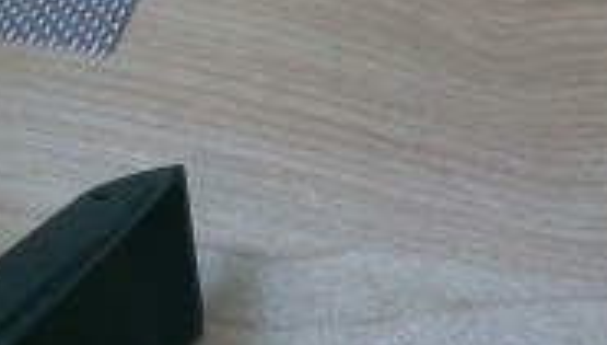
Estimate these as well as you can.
**Question:** Is the distance from the camera to the spot at x=513, y=231 greater than the distance to the spot at x=67, y=241? (yes/no)
**Answer:** Yes.

**Question:** I'd like to know the distance between the spot at x=67, y=241 and the spot at x=602, y=336. Use meters.
**Answer:** 0.067 m.

**Question:** Of the spot at x=602, y=336 and the spot at x=146, y=103, which is a longer way from the camera?
**Answer:** The spot at x=146, y=103.

**Question:** distance camera the spot at x=546, y=175
Use meters.
**Answer:** 0.104 m.

**Question:** Depth reading at the spot at x=516, y=238? Use meters.
**Answer:** 0.101 m.

**Question:** Is the spot at x=552, y=133 less than 0.2 m out from the lens? (yes/no)
**Answer:** Yes.

**Question:** Measure how far the spot at x=146, y=103 and the spot at x=546, y=175 are from each other. Use meters.
**Answer:** 0.065 m.

